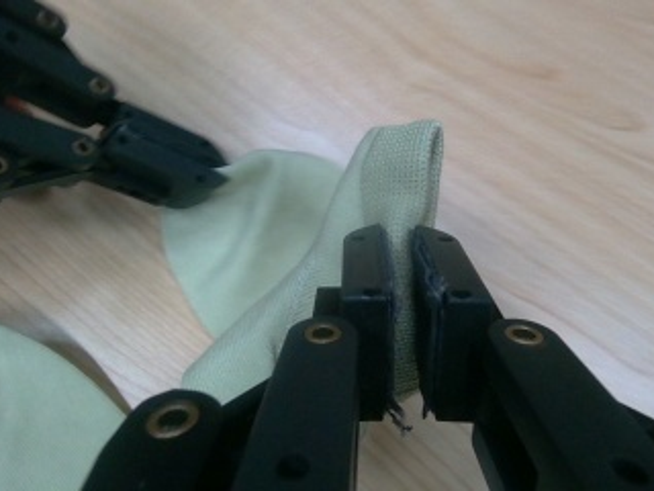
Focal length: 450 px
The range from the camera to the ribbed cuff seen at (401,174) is 11.2 centimetres.
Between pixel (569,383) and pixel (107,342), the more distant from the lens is pixel (107,342).
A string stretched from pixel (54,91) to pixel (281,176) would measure 8.2 centimetres.
